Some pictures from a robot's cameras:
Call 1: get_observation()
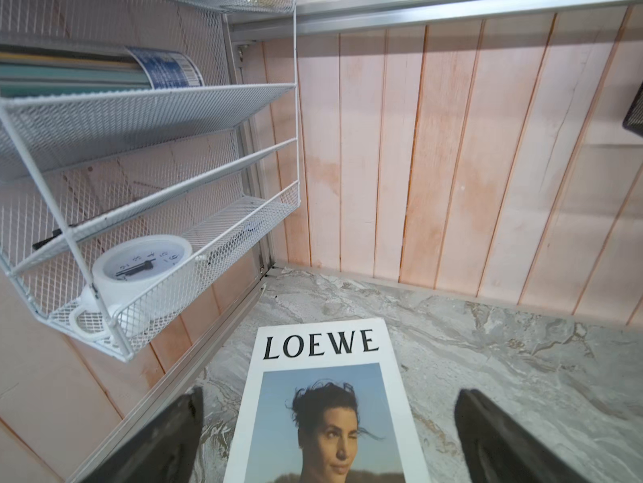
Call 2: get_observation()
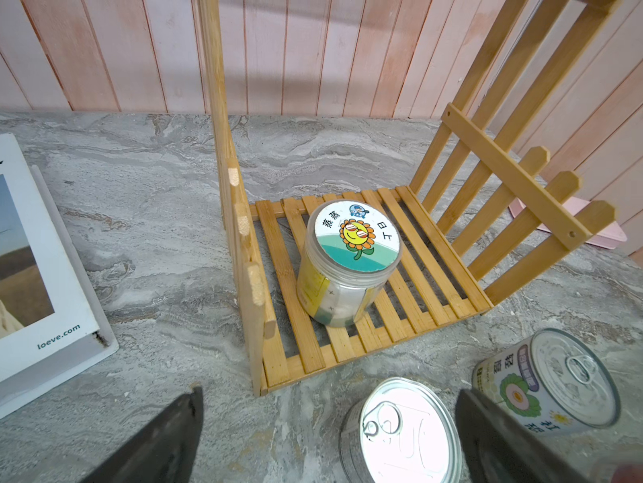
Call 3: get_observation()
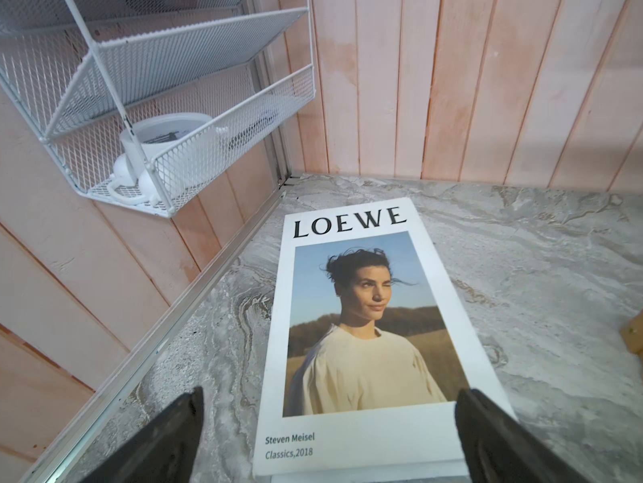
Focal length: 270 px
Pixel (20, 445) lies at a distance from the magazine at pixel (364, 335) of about 336 millimeters.
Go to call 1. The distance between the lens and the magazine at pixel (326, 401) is 270 millimeters.
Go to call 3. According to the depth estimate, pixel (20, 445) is 257 millimeters from the camera.
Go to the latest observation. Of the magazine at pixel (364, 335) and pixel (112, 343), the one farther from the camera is pixel (112, 343).
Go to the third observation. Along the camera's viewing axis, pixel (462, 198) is 407 millimeters out.
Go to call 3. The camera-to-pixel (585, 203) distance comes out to 360 millimeters.
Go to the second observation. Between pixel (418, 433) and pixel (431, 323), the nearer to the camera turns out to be pixel (418, 433).
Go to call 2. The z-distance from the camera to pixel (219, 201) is 365 millimeters.
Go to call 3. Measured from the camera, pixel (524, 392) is 211 millimeters away.
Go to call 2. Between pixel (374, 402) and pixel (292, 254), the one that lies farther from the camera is pixel (292, 254).
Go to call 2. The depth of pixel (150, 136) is 416 millimeters.
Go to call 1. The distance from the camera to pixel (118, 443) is 329 millimeters.
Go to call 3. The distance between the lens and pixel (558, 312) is 255 millimeters.
